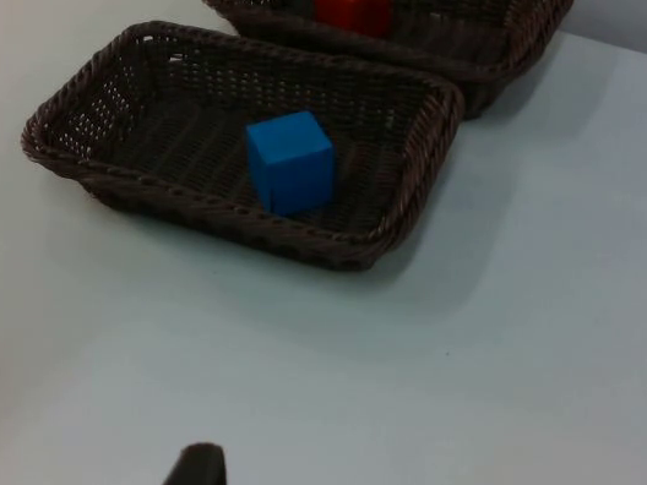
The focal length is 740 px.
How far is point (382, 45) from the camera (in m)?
0.585
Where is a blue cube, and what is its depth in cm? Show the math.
Location: (289, 162)
Edges: (280, 116), (304, 211)
Span in the image = √((304 - 280)² + (211 - 116)²) = 98 px
Actual span ≈ 7.0 cm
Depth = focal length × actual span / span in the image = 740 × 7.0 / 98 = 52.9 cm
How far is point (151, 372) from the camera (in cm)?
47.7
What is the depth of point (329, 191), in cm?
54.1
